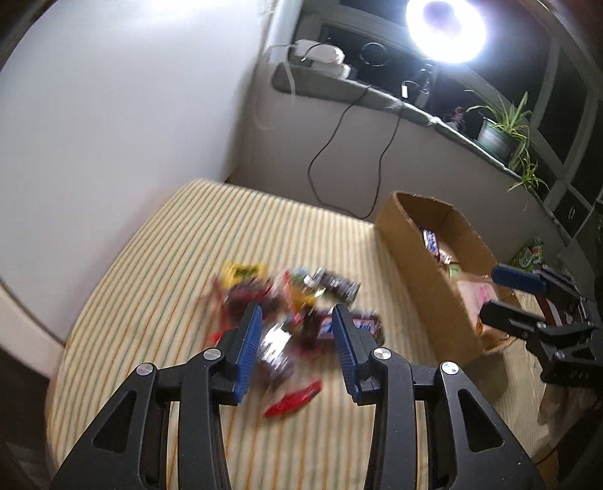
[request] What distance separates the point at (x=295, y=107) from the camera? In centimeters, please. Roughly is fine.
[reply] The depth is 50 cm.
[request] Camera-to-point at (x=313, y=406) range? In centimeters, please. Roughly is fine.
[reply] 15 cm, roughly.
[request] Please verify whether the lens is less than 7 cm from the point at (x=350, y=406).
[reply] no
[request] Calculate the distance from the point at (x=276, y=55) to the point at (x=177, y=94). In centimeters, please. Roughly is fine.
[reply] Just about 39 cm.
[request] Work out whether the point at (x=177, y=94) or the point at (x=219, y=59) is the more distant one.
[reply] I'd go with the point at (x=219, y=59).
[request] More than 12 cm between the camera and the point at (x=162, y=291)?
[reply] yes
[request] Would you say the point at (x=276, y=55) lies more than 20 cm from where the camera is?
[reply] yes
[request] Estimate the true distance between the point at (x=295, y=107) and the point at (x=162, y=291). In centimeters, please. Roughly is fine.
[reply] About 52 cm.
